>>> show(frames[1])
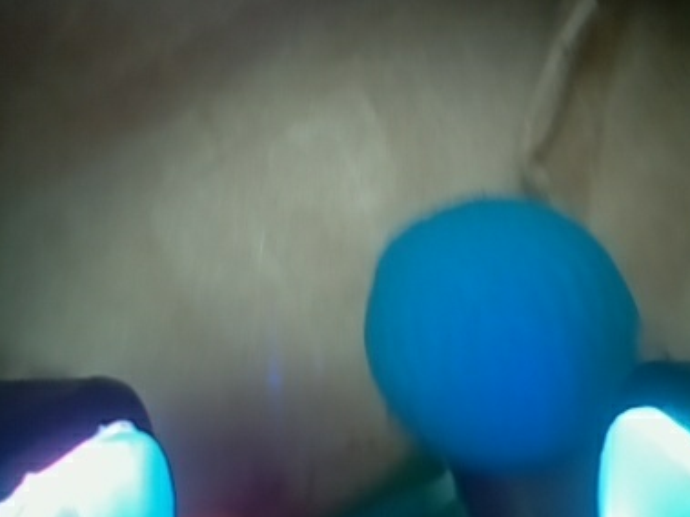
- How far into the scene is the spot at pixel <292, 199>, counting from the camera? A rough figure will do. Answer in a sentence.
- The camera is 12 centimetres from the spot at pixel <292, 199>.
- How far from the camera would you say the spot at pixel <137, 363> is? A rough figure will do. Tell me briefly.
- 12 centimetres from the camera.
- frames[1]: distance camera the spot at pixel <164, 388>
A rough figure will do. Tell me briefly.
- Around 12 centimetres.
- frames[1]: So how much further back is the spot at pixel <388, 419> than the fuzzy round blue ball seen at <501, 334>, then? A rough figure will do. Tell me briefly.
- Estimated 3 centimetres.
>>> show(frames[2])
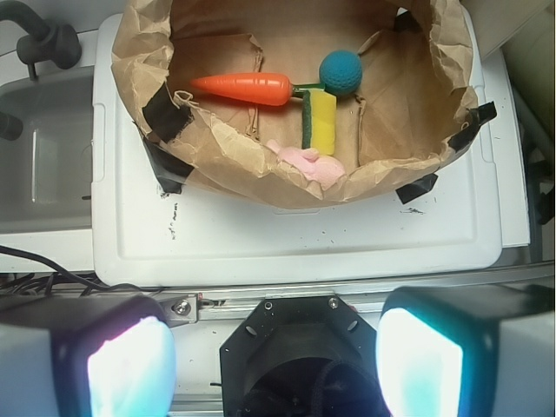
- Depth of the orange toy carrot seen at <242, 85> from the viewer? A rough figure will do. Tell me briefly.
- About 27 centimetres.
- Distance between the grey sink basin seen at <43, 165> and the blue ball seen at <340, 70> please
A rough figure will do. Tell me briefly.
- 35 centimetres
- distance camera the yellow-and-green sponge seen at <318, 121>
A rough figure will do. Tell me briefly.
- 26 centimetres.
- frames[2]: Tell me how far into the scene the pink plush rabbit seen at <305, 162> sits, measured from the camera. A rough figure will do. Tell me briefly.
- 25 centimetres, roughly.
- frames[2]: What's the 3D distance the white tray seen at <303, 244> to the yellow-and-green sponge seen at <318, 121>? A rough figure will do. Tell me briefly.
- 12 centimetres
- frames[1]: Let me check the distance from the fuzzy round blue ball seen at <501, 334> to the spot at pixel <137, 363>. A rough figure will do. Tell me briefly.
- About 7 centimetres.
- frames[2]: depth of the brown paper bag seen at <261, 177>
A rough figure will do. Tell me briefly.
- Roughly 17 centimetres.
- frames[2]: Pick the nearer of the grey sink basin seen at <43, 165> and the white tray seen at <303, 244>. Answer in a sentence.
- Pretty sure it's the white tray.
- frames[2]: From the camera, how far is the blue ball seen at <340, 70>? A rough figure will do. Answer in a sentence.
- That's 26 centimetres.
